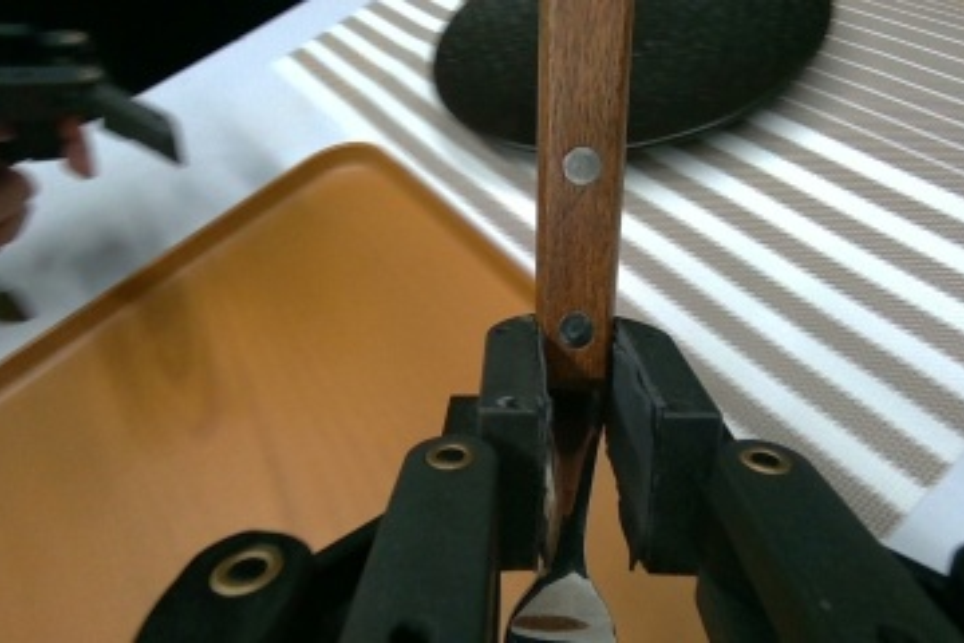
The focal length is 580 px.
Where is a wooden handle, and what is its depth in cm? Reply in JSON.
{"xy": [566, 298], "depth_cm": 8.9}
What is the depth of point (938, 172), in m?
0.24
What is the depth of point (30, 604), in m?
0.22
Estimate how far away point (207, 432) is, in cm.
24.6
